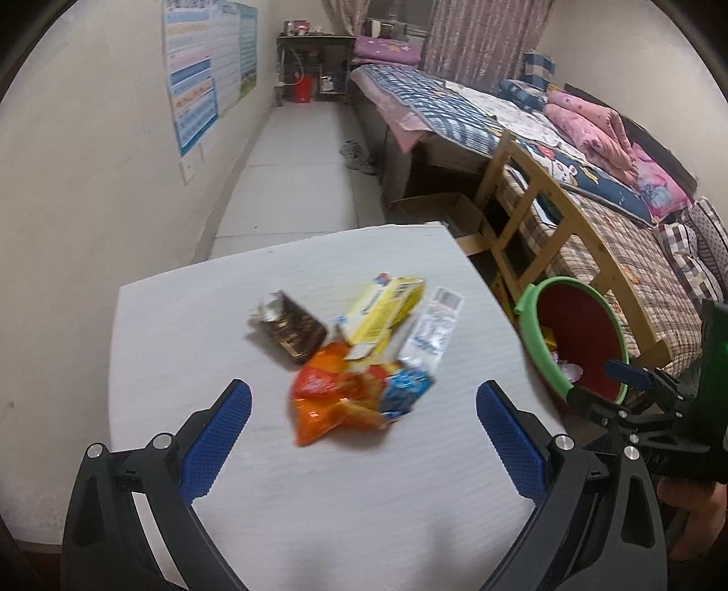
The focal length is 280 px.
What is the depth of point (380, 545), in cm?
19.4
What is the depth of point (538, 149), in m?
0.849
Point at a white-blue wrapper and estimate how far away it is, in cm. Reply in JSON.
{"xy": [432, 332], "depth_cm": 27.4}
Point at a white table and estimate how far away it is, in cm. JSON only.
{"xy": [182, 346], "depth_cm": 28.0}
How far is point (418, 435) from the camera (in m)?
0.264
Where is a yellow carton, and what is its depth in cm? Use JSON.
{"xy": [382, 314], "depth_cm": 29.8}
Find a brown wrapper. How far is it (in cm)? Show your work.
Location: (287, 328)
Endpoints: (274, 343), (305, 309)
Size in the image = √((305 - 274)² + (343 - 309)²) = 46 px
Physical size ≈ 5.1 cm
Distance from the camera = focal length · physical size / size in the image = 280 · 5.1 / 46 = 31.0 cm
